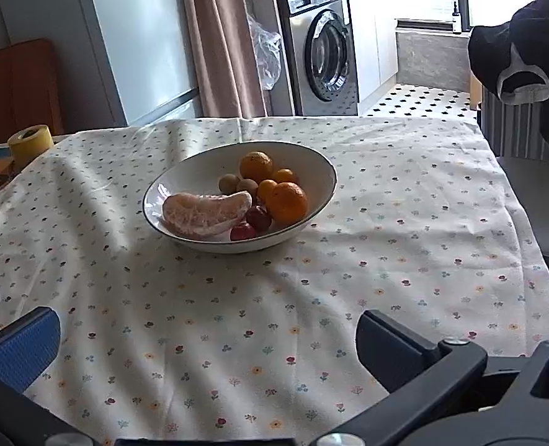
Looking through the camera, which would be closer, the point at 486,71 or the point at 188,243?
the point at 188,243

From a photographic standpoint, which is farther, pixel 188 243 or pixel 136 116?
pixel 136 116

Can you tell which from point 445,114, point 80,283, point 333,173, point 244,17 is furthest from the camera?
point 445,114

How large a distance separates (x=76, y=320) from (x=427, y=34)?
2.78m

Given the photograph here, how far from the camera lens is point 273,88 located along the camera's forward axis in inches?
70.68

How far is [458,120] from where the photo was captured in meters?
0.63

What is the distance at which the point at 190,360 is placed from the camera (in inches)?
13.33

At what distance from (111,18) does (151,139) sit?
610 millimetres

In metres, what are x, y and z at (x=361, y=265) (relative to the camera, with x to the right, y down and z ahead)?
(0.079, 0.038, 0.411)

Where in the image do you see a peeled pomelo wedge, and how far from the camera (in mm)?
(205, 212), 460 mm

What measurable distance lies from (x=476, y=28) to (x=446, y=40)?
5.009ft

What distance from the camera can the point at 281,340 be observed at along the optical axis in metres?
0.35

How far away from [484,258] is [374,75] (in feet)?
7.74

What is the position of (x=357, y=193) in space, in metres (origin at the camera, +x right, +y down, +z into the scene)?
(0.092, -0.032, 0.507)

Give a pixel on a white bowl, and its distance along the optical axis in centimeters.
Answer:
(316, 163), 51.0 centimeters

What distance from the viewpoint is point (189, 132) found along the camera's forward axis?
2.272 feet

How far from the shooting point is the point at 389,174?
0.53m

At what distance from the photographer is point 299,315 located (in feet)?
1.21

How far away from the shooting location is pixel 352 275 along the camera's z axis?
1.317ft
